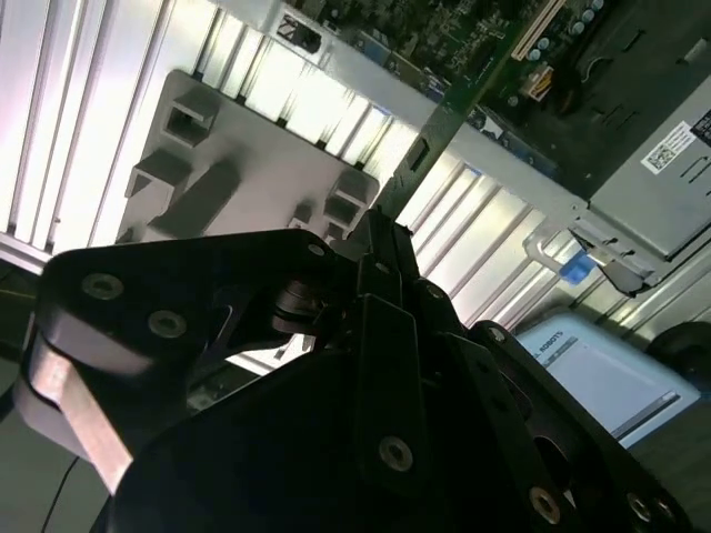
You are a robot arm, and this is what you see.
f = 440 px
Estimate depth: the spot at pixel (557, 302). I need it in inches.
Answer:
~18.7 inches
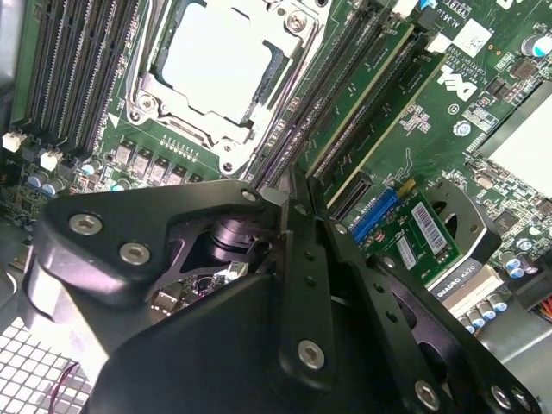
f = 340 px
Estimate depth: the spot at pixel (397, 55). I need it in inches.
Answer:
~6.1 inches
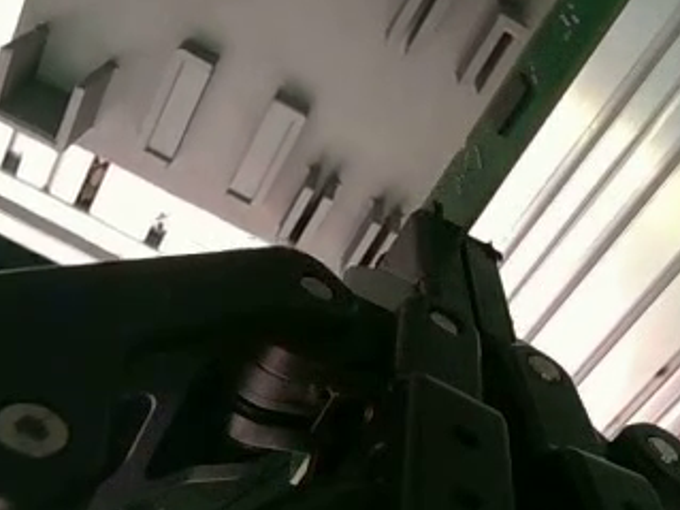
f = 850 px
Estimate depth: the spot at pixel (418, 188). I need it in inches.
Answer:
~16.4 inches
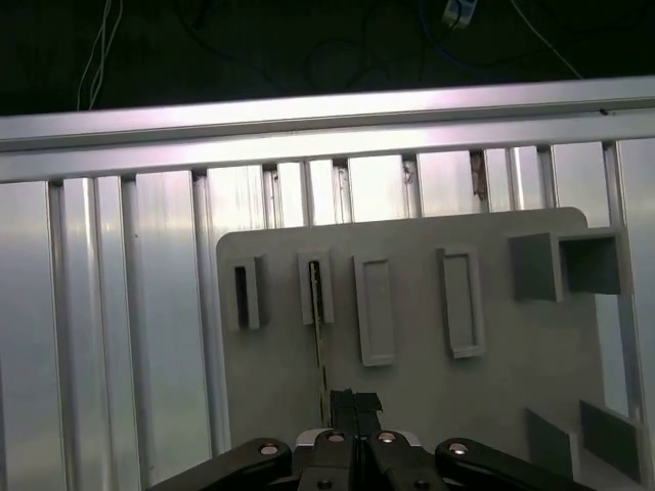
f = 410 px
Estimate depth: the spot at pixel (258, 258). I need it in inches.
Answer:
~8.2 inches
